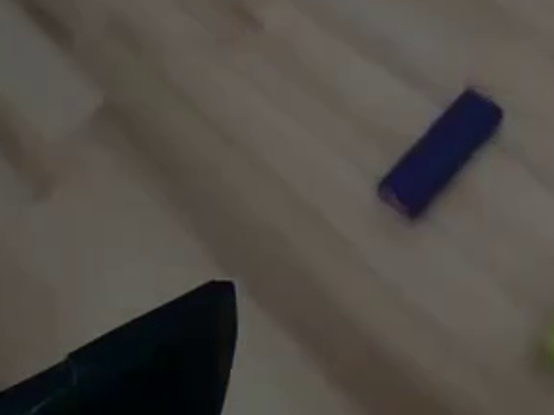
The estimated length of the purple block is 3.1 in.
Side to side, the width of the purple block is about 1.0 in.
